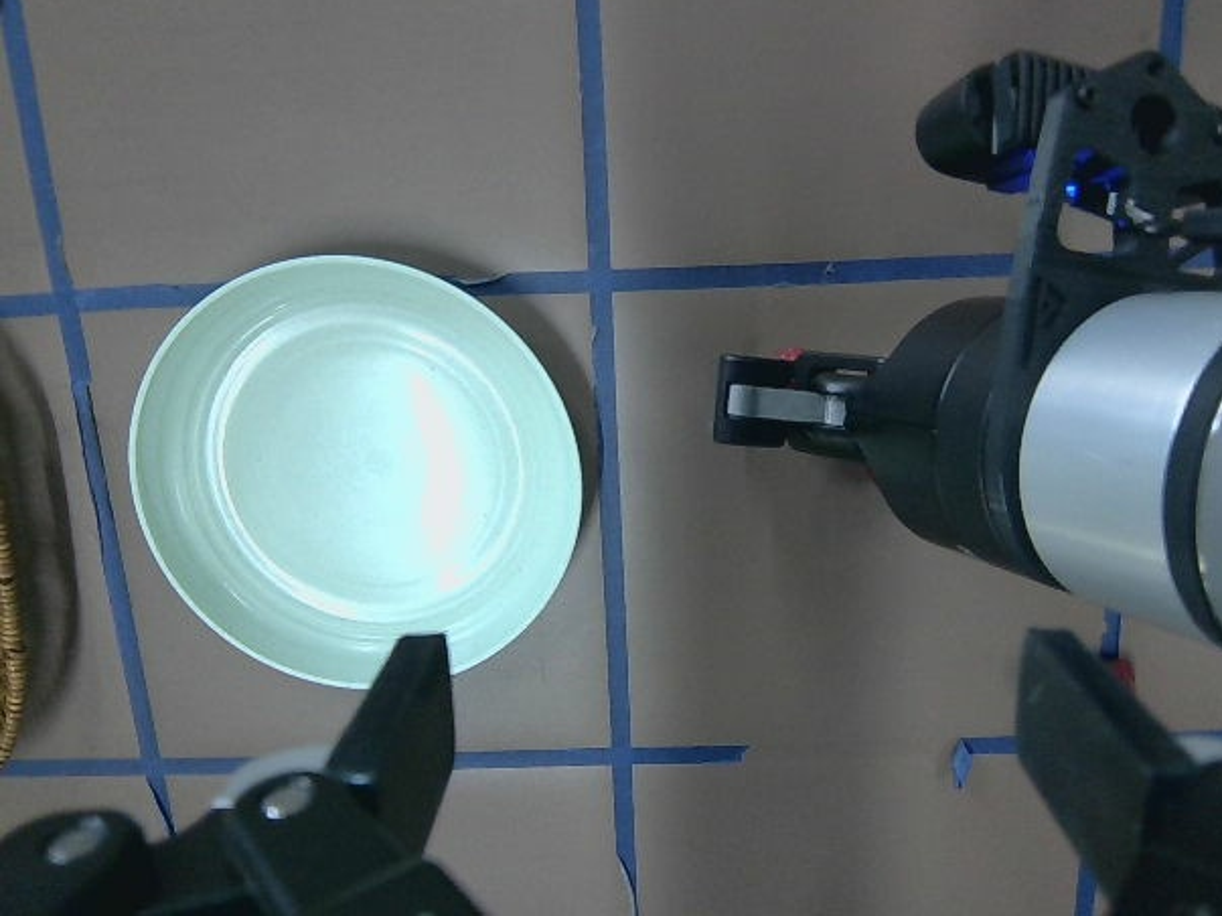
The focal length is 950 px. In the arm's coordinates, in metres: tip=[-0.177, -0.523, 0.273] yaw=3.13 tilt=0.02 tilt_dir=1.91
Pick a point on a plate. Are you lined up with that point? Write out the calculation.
Plate: pixel (357, 469)
Where the gripper would land: (699, 377)
Gap right in the picture ≈ -0.156 m
Gap up in the picture ≈ -0.040 m
Picture right, in the arm's axes = (cos(yaw), sin(yaw)) = (cos(3.13), sin(3.13)) = (-1.000, 0.012)
Picture up, in the arm's axes = (-sin(yaw), cos(yaw)) = (-0.012, -1.000)
Move = gap right × picture right + gap up × picture up = -0.156 × (-1.000, 0.012) + (-0.040) × (-0.012, -1.000) = (0.156, 0.038) m
Target = tip + move = (-0.177, -0.523) + (0.156, 0.038) = (-0.021, -0.485) m
Distance to move = √(0.156² + 0.038²) = 0.161 m
Lined up (within 0.02 m)? 0.161 ≥ 0.02, so no
